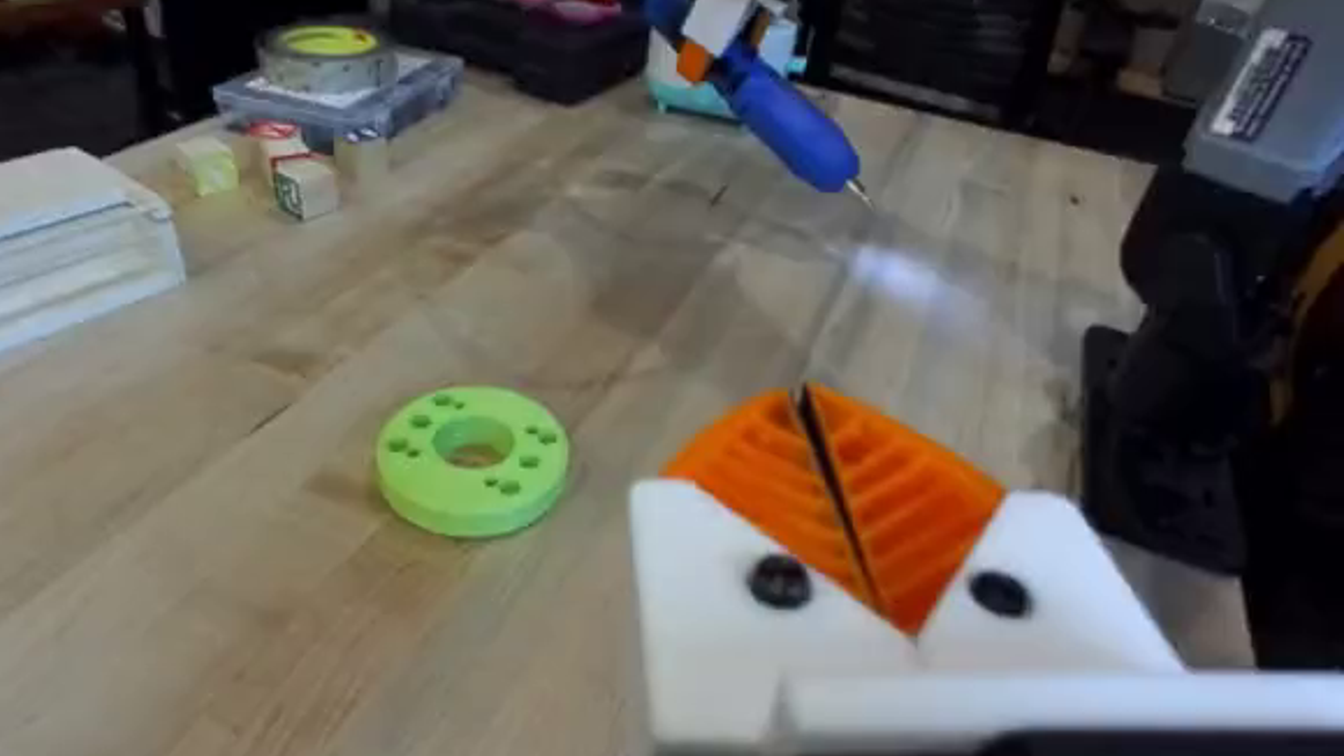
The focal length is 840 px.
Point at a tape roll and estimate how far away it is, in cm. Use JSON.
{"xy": [316, 56], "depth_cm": 68.1}
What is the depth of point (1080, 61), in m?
1.750
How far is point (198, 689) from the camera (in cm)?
30.3
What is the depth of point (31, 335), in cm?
45.5
